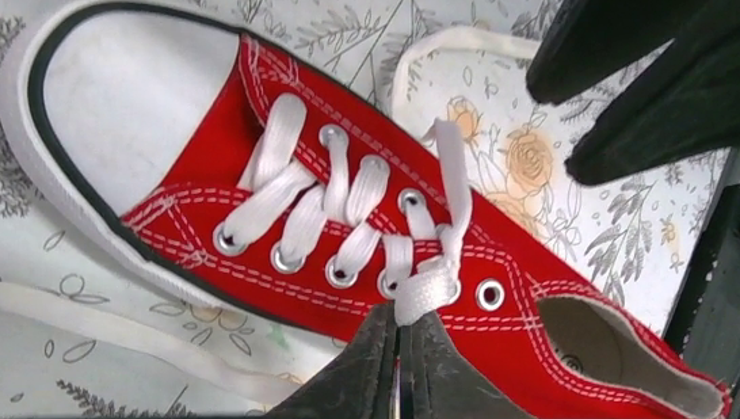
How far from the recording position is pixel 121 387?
0.189 metres

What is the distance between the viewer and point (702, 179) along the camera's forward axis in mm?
321

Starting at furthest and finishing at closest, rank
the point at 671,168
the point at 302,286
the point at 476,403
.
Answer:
1. the point at 671,168
2. the point at 302,286
3. the point at 476,403

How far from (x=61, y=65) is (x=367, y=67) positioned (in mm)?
121

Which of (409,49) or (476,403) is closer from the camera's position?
(476,403)

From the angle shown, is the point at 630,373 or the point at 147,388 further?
the point at 630,373

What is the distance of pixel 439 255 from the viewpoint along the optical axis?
0.176 meters

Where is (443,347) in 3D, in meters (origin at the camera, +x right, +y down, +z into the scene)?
(0.014, 0.026, 0.106)

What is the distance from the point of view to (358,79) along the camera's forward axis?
243 mm

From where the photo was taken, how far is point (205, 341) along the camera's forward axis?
0.661ft

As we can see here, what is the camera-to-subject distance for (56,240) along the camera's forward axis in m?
0.190

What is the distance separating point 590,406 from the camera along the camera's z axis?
0.632ft

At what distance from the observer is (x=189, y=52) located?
0.571ft

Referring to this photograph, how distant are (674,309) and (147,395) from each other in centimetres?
26.0

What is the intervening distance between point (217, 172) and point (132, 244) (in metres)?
0.030

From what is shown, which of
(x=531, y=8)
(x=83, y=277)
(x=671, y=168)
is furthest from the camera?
(x=671, y=168)

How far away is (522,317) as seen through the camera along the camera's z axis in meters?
0.180

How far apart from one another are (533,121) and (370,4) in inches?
3.65

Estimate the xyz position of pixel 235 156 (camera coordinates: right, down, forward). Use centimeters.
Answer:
(-3.9, -1.5, 17.6)

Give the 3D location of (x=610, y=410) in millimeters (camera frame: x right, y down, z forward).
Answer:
(85, 71, 196)

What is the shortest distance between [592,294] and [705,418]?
0.194 feet

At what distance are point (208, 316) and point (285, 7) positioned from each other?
12.3 centimetres

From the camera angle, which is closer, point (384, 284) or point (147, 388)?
point (384, 284)
